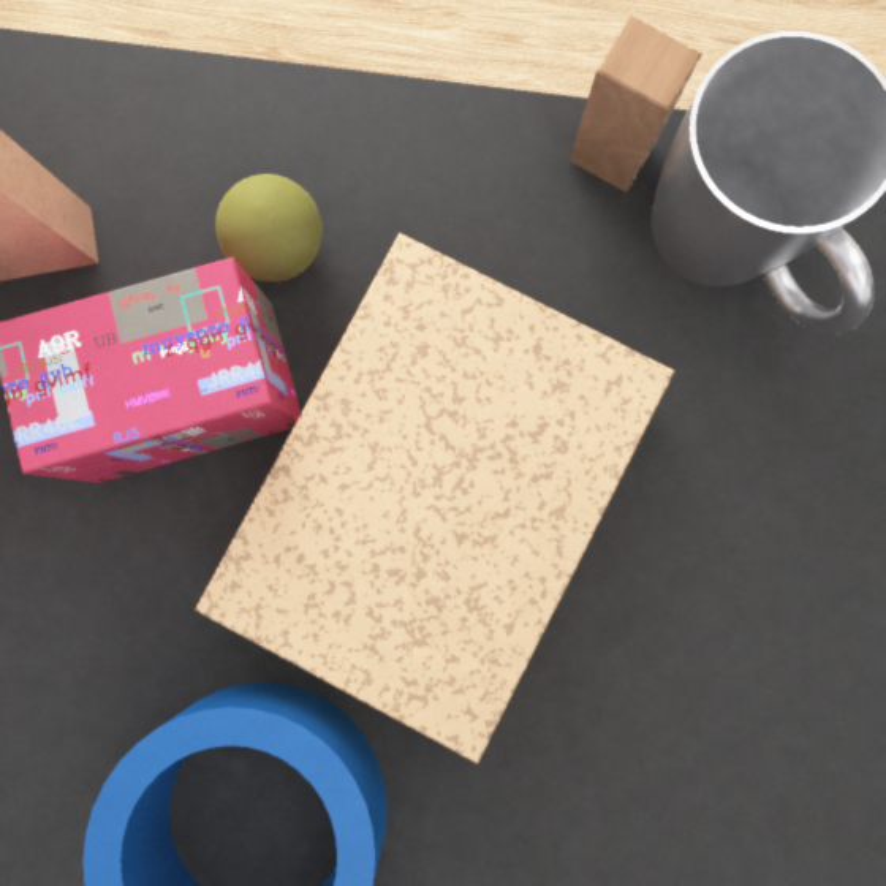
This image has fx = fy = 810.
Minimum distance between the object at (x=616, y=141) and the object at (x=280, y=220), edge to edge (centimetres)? 11.0
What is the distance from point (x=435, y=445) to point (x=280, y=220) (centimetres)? 10.6
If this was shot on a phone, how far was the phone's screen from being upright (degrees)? 84
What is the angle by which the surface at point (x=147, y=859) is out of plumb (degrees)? 0
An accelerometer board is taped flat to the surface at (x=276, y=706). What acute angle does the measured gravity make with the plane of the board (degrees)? 1
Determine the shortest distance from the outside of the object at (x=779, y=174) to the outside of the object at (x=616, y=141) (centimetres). 0.5
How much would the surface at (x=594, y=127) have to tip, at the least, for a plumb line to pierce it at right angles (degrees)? 90
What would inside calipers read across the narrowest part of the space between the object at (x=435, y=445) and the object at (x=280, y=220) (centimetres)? 3.2
